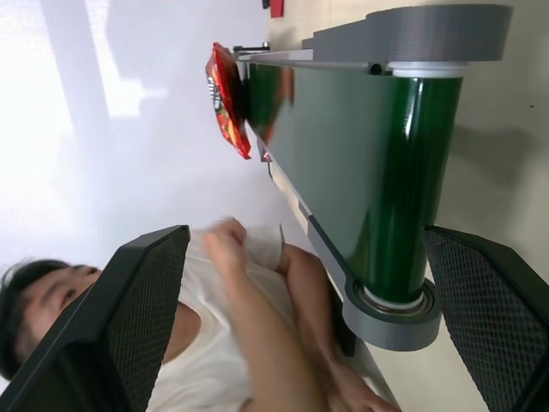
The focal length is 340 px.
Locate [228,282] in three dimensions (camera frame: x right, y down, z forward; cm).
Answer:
(-7.9, 12.9, 58.1)

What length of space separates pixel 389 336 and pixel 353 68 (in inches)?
3.30

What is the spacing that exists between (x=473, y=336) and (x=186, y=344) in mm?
554

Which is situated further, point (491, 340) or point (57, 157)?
point (57, 157)

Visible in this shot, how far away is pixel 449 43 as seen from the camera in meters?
0.076

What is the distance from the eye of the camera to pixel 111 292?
0.065m

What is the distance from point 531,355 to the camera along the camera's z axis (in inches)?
2.37

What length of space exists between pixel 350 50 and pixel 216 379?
0.545m

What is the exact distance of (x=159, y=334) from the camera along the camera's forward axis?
0.079 meters

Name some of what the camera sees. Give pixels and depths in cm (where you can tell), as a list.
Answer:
- red bag (230, 102)
- belt (377, 172): 9.7 cm

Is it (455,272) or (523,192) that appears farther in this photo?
(523,192)

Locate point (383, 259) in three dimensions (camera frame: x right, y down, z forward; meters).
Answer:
(0.033, 0.016, 0.102)

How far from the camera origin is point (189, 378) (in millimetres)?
532

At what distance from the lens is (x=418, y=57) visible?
80mm

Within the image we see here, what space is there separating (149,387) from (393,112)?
0.089 m

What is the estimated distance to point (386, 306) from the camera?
0.115 metres

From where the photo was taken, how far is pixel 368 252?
105 mm
